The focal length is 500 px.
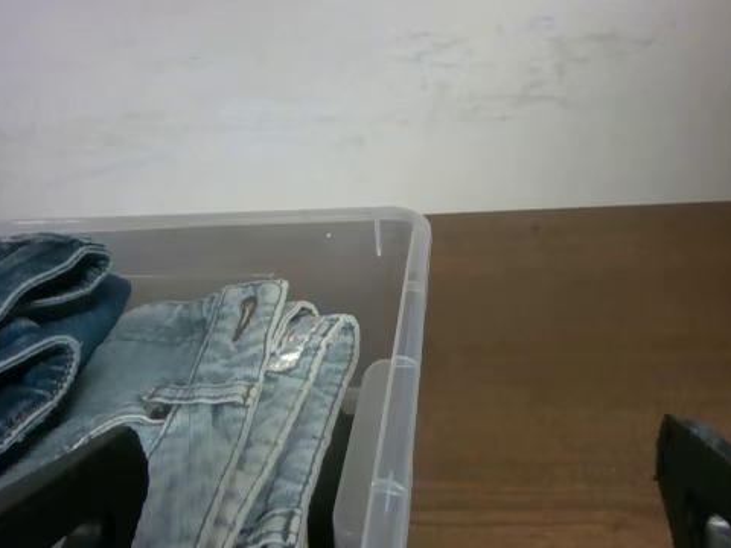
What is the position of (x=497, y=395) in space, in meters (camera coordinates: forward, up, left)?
(0.345, -0.085, -0.093)

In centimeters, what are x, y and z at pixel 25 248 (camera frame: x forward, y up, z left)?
(26.2, 1.3, 17.8)

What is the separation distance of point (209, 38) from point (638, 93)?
1.547ft

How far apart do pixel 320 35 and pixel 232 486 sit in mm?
481

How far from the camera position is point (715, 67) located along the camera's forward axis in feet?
1.636

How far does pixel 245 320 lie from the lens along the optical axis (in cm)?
26.9

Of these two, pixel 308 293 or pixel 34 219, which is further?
pixel 34 219

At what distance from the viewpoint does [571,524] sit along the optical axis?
0.257 m

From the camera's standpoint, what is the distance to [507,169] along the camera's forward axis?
0.584 metres

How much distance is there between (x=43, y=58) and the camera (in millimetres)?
574

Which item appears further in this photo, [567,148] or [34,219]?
[34,219]

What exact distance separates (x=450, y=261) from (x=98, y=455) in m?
0.461

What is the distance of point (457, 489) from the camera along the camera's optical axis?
0.282 metres

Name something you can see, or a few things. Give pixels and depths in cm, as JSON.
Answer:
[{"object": "white wall", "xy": [355, 92], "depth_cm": 55.5}, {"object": "light jeans", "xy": [239, 398], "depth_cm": 21.9}]

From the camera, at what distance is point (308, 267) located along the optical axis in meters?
0.349

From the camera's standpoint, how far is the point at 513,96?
53.9 centimetres

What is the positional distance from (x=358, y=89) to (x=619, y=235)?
1.082 ft

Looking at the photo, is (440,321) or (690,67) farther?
(690,67)
